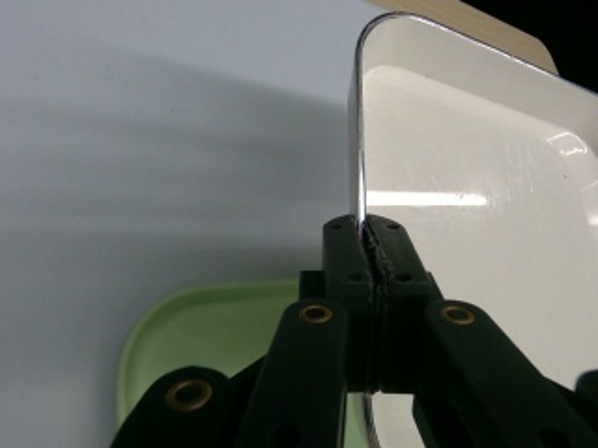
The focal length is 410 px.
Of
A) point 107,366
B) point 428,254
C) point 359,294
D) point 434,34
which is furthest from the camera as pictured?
point 107,366

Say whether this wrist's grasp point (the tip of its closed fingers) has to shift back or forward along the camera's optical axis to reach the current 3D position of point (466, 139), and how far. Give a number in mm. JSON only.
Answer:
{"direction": "forward", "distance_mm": 46}

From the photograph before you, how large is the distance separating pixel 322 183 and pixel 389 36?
0.390 feet

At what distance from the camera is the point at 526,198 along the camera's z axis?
0.156m

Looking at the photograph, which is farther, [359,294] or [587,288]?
[587,288]

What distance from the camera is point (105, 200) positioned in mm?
189

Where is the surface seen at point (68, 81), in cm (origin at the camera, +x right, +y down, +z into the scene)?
(-10.9, -6.8, 19.9)

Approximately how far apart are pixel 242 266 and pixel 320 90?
14.0cm

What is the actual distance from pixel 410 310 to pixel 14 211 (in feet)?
0.550

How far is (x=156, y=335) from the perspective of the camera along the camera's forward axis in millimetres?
175

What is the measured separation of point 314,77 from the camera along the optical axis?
28.0 cm

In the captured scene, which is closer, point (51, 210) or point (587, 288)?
point (587, 288)

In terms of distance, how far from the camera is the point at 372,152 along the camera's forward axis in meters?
0.131

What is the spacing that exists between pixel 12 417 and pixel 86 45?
0.555 feet

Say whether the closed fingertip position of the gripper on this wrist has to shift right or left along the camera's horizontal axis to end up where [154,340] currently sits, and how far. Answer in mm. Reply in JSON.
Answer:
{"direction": "left", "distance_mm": 77}

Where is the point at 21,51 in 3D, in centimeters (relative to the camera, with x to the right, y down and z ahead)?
(-12.7, -7.9, 19.4)

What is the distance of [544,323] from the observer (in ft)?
0.434

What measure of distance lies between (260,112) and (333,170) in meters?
0.057

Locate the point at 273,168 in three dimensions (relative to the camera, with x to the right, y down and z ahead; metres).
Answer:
(-0.014, -0.032, 0.238)

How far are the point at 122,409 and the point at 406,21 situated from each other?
6.93 inches

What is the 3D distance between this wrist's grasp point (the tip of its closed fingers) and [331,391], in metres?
0.060

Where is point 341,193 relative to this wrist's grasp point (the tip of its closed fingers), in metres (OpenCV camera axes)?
(0.010, -0.027, 0.143)

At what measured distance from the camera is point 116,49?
0.217 m

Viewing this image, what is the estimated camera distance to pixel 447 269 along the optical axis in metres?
0.124

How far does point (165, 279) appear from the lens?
0.621ft

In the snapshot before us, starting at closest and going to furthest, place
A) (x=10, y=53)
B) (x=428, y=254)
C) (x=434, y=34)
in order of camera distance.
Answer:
1. (x=428, y=254)
2. (x=434, y=34)
3. (x=10, y=53)

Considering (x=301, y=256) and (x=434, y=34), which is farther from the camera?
(x=301, y=256)
